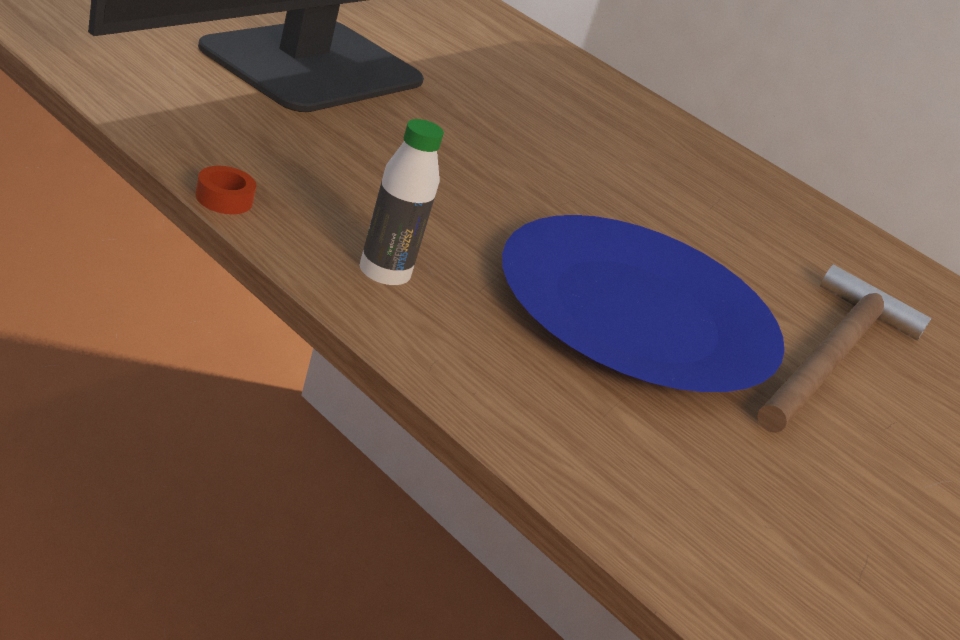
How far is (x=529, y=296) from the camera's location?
0.98 m

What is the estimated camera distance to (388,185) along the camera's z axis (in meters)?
0.92

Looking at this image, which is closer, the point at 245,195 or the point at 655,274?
the point at 245,195

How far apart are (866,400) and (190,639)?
1109mm

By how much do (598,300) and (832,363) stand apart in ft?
0.71

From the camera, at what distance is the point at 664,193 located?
127.4 cm

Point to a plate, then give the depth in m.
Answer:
[643,303], 1.053 m

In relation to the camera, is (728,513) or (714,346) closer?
(728,513)

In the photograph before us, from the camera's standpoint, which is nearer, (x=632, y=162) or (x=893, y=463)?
(x=893, y=463)

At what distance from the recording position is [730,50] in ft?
4.72

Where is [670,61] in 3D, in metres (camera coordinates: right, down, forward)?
(0.251, -0.340, 1.501)

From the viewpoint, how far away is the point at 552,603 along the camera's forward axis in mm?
1911

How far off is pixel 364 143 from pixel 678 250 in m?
0.34

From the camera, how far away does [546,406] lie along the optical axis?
0.89 metres

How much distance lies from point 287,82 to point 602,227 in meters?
0.37

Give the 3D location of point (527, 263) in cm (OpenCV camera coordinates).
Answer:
(4.3, -5.1, 103.3)

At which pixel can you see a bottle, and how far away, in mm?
[403, 205], 922 mm

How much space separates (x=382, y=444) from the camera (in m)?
2.10

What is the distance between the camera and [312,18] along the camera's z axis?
1248 millimetres
